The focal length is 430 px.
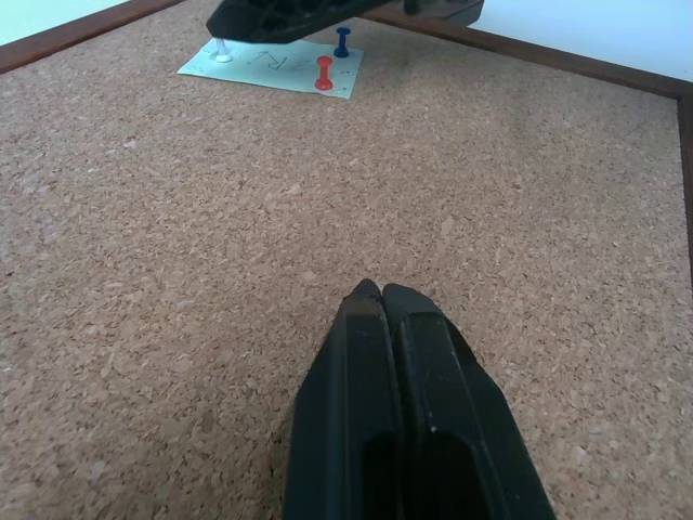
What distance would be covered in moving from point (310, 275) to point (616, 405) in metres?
0.08

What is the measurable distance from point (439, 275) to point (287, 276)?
0.04 metres

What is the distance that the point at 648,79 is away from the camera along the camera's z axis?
0.676ft

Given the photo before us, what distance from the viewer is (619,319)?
112 mm

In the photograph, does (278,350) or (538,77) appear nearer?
(278,350)

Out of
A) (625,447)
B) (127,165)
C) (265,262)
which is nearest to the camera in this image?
(625,447)

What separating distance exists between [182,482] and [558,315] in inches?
3.77

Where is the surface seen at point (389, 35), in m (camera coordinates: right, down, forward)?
(0.023, -0.123, 0.226)

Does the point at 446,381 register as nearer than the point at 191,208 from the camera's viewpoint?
Yes

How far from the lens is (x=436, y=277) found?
116mm

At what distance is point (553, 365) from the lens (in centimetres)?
10.1

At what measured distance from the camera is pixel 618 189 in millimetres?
149

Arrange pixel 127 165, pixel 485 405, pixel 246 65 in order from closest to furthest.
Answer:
pixel 485 405 < pixel 127 165 < pixel 246 65

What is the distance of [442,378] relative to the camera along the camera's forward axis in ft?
0.22

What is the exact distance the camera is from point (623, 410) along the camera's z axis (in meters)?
0.10

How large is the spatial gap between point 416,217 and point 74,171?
109 mm

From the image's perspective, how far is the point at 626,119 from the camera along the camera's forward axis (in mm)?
183

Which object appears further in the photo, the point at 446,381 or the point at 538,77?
the point at 538,77

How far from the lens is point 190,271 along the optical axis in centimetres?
11.1

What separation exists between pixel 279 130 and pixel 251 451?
0.11 meters

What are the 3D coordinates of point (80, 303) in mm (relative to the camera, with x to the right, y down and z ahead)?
(-64, 10, 102)

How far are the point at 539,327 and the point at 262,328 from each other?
69 millimetres

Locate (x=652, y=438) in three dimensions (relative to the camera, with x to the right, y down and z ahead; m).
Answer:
(0.066, 0.038, 0.091)
